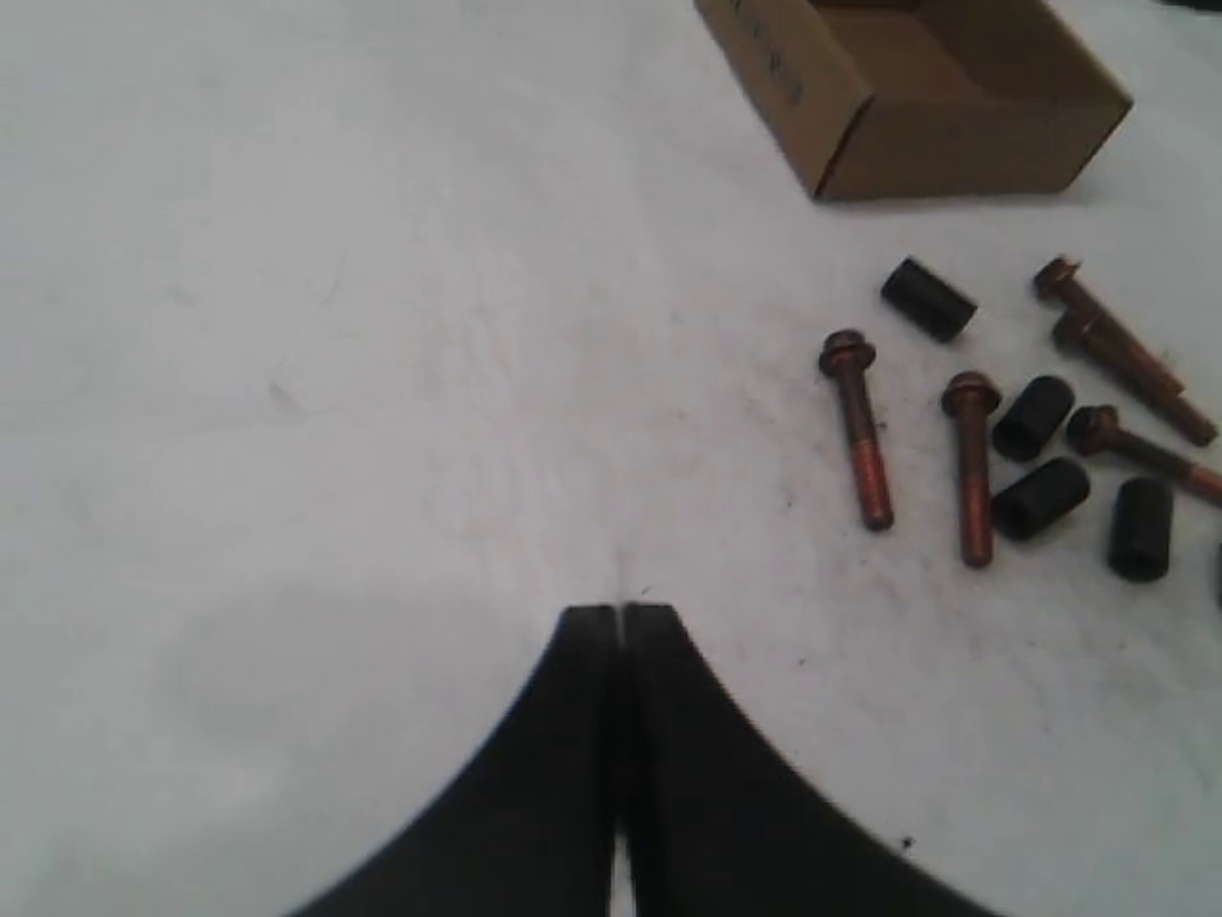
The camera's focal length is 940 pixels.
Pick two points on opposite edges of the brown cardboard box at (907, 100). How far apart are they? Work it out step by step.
Actual span ≈ 16.5 cm
Endpoints: (753, 100), (1131, 100)
Span in pixels = 1131 - 753 = 378 px
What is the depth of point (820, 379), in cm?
33.7
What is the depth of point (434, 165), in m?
0.348
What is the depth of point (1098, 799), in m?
0.265
